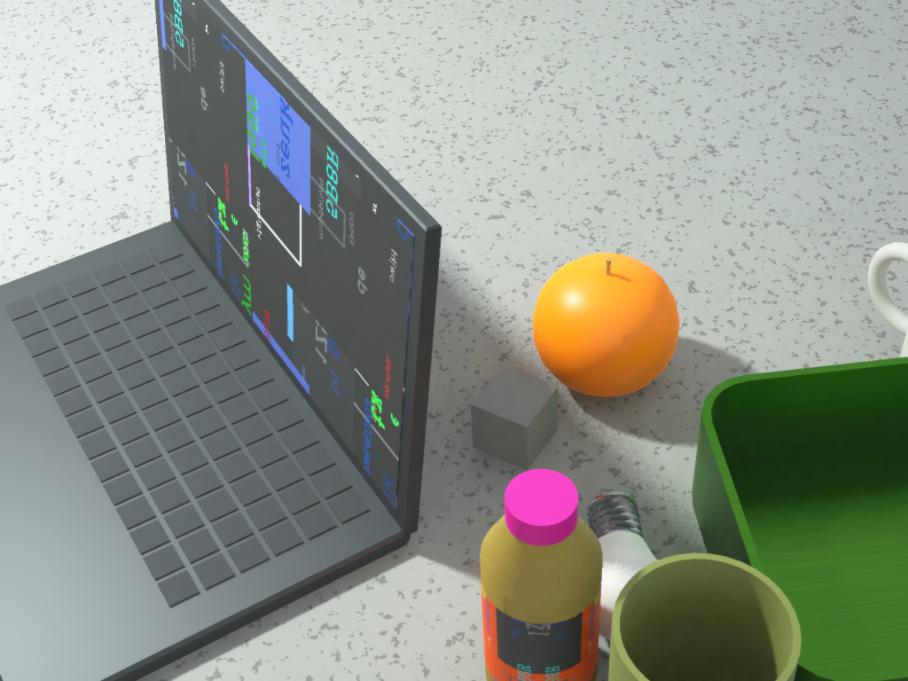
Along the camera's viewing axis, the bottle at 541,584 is 22.0 inches out.
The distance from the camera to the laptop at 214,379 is 30.5 inches.
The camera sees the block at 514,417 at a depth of 28.1 inches.
